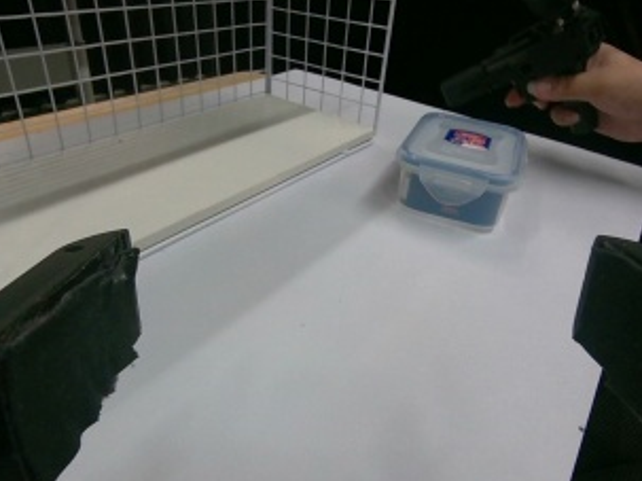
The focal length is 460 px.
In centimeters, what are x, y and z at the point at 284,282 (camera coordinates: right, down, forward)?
(-2.3, 2.7, 29.1)

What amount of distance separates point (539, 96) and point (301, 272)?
296 mm

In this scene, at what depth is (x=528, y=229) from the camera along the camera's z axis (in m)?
0.372

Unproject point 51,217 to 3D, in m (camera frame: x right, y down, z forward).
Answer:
(-0.179, -0.015, 0.301)

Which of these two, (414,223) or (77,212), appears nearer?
(77,212)

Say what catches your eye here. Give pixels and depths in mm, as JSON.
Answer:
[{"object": "box", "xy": [458, 170], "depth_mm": 342}]

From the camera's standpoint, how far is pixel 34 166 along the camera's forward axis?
35.7 centimetres

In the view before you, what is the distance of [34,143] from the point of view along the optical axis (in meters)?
0.396

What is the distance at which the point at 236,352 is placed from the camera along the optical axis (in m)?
0.241

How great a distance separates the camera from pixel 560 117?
45.5 centimetres

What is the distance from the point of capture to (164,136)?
425 mm

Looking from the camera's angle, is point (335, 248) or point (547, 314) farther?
point (335, 248)

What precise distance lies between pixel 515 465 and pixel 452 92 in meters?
0.350

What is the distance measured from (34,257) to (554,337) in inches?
12.15

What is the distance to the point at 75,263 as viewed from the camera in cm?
7.5

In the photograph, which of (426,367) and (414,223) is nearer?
(426,367)

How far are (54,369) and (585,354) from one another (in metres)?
0.276

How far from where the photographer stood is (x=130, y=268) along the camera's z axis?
8.9 cm
